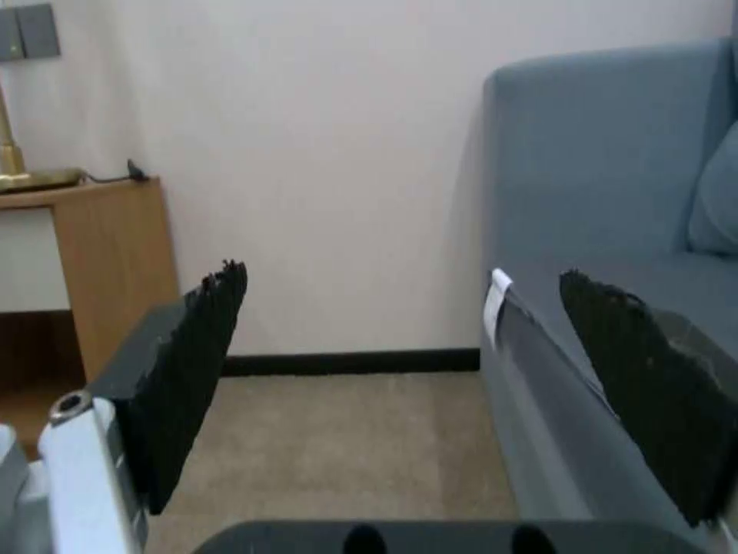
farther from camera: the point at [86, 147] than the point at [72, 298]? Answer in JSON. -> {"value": true}
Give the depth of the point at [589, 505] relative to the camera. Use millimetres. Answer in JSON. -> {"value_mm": 332}
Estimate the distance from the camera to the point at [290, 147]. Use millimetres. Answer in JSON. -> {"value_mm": 982}
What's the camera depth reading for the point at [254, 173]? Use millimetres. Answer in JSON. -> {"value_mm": 1004}
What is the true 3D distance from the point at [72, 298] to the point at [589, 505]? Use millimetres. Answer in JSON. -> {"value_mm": 871}
